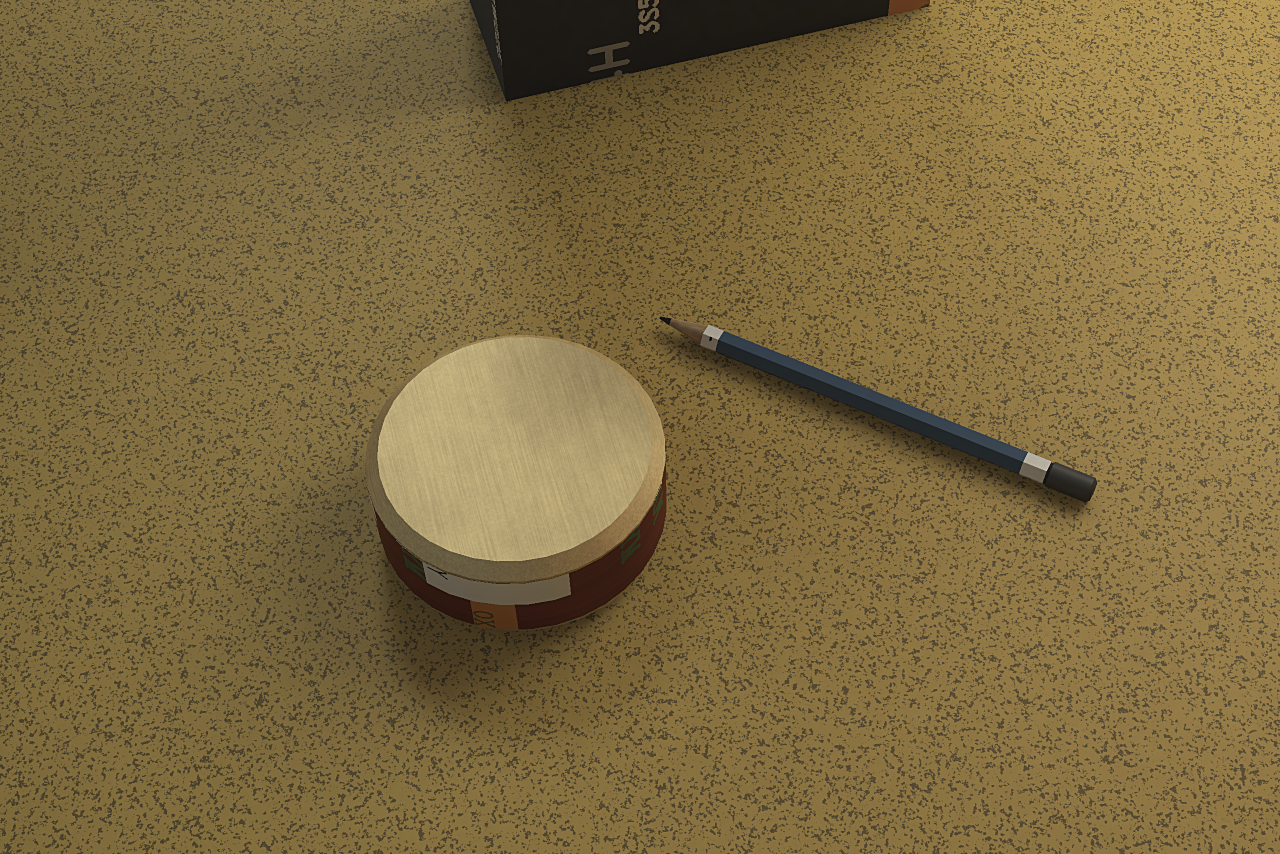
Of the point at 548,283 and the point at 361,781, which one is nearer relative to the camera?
the point at 361,781

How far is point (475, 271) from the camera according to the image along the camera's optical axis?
1.965 feet

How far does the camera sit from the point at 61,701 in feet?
1.675

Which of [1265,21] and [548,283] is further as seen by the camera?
[1265,21]

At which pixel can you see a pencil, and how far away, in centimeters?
[891, 410], 55.4 centimeters

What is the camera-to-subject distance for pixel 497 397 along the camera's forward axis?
525 millimetres

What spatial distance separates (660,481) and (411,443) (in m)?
0.071

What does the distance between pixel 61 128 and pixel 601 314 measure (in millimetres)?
209

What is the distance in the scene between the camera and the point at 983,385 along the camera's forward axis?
1.861 feet

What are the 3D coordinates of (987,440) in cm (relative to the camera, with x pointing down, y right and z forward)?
(0.4, 10.3, 54.6)

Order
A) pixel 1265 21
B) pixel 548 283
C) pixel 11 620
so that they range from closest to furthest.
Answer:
pixel 11 620 < pixel 548 283 < pixel 1265 21

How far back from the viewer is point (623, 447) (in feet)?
1.686

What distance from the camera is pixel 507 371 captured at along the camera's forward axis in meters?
0.530

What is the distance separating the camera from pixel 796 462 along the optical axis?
0.552 m

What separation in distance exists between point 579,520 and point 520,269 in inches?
5.01

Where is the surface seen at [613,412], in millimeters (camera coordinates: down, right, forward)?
(-4, -8, 521)

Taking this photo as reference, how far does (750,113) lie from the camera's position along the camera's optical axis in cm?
63.8

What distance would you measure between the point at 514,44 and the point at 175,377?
16.1cm
